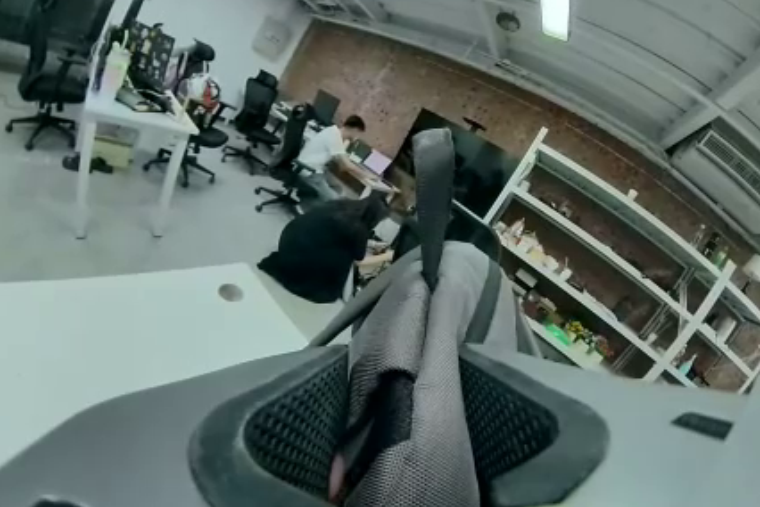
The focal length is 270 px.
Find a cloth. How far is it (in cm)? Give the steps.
Position in the image: (327, 145)
Opposite edges: (304, 165), (339, 135)
Size in pixels = sqrt((339 - 304)^2 + (165 - 135)^2) = 46 px
Actual size ≈ 44.4 cm
Distance = focal length * actual size / size in pixels = 270 * 44.4 / 46 = 260.6 cm
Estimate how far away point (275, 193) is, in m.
2.776
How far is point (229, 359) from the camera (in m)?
0.413
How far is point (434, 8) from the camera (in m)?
2.830
